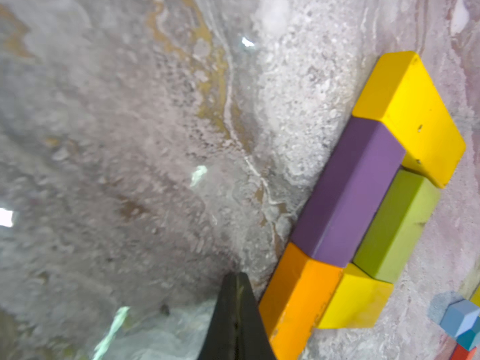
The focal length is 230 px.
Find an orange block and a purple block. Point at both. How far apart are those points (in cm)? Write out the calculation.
Orange block: at (304, 282), depth ≈ 9.7 cm
Purple block: at (367, 156), depth ≈ 9.3 cm
Difference in the image plane ≈ 5.6 cm
Depth difference = 9.7 − 9.3 = 0.4 cm
Total distance = √(difference in the image plane² + depth difference²) = √(5.6² + 0.4²) = 5.6 cm
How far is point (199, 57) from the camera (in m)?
0.068
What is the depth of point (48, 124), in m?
0.055
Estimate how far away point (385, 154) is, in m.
0.099
